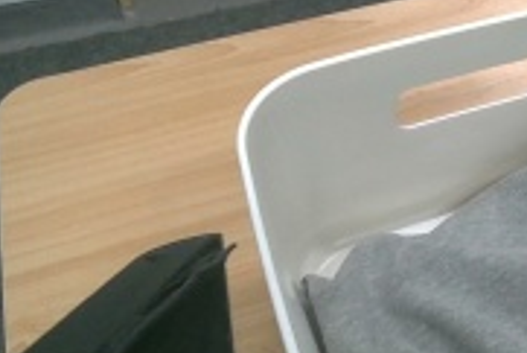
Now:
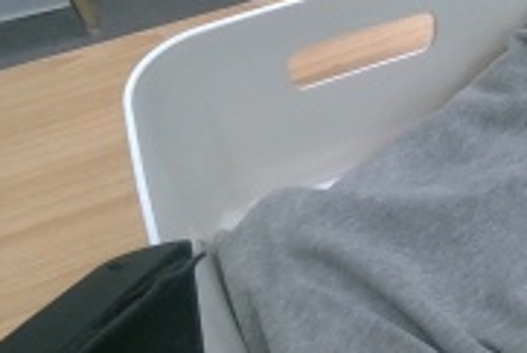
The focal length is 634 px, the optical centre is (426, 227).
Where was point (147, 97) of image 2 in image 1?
[259, 134]
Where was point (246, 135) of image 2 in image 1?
[342, 174]
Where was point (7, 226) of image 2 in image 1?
[74, 247]
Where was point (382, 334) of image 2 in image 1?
out of view
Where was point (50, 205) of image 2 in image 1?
[120, 227]
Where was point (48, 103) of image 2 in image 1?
[116, 113]
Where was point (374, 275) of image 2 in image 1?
[489, 349]
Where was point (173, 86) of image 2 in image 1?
[280, 124]
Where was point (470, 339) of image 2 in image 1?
out of view
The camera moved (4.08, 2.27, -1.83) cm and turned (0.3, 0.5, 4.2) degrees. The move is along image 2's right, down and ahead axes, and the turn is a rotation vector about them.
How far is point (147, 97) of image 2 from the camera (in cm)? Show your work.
In image 1: (259, 134)
Lens distortion: small
With the camera's turn undone = (259, 134) rotated by (-0.3, -0.5, -4.2) degrees = (247, 150)
Disparity in x = 247 - 147 = 100 px
Pixels from centre = 247 - 426 = -179 px
Depth = (focal length × move right - pixels from centre × move ahead) / disparity = (634 × 4.08 - (-179) × (-1.83)) / 100 = (2586.72 - 327.57) / 100 = 2259.15 / 100 = 22.6 cm
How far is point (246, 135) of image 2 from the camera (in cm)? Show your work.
In image 1: (342, 174)
Lens distortion: small
With the camera's turn undone = (342, 174) rotated by (-0.3, -0.5, -4.2) degrees = (333, 184)
Disparity in x = 333 - 246 = 87 px
Pixels from centre = 333 - 426 = -93 px
Depth = (focal length × move right - pixels from centre × move ahead) / disparity = (634 × 4.08 - (-93) × (-1.83)) / 87 = (2586.72 - 170.19) / 87 = 2416.53 / 87 = 27.8 cm
